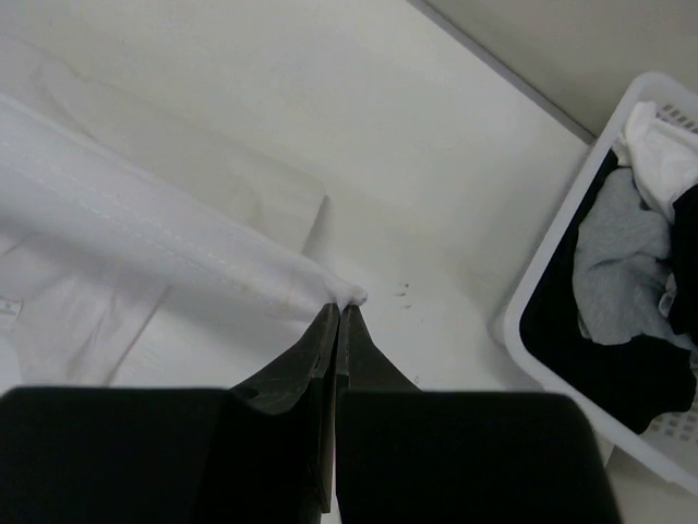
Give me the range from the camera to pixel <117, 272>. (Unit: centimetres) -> About 38.2 cm.
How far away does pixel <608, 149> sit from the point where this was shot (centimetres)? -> 40.5 cm.
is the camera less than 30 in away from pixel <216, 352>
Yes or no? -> yes
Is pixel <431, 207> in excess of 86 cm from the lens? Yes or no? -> no
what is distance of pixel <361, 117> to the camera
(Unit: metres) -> Close to 0.467 m.
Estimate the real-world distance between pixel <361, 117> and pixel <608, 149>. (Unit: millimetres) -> Around 248 mm, point to point.
